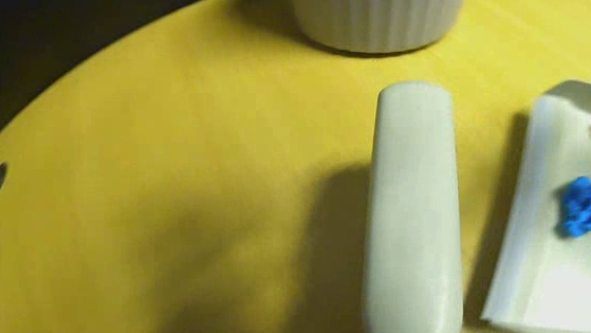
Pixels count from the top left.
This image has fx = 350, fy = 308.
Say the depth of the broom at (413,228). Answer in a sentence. The broom at (413,228) has a depth from the camera of 10.6 centimeters.
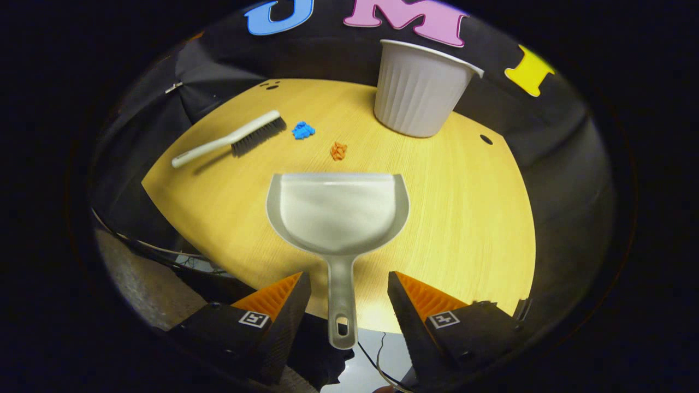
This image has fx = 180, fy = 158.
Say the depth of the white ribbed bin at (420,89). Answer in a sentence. The white ribbed bin at (420,89) has a depth from the camera of 24.3 centimeters.
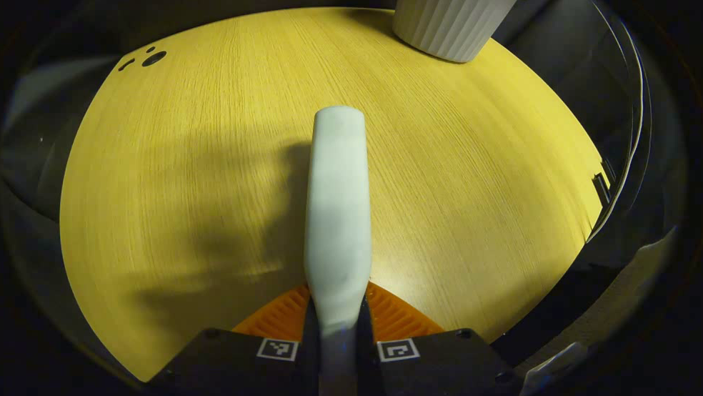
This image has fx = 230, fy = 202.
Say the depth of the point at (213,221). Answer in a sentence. The point at (213,221) has a depth from the camera of 15.2 centimeters.
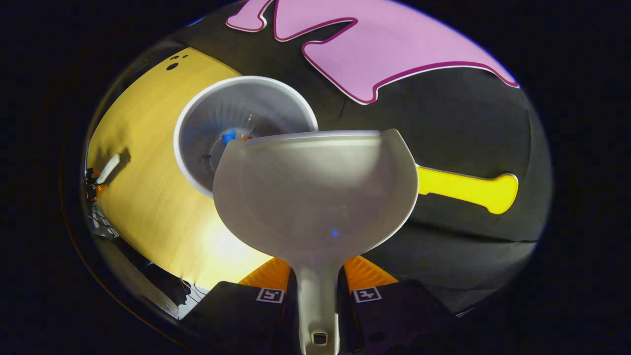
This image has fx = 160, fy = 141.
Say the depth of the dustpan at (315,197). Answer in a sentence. The dustpan at (315,197) has a depth from the camera of 17.2 centimeters.
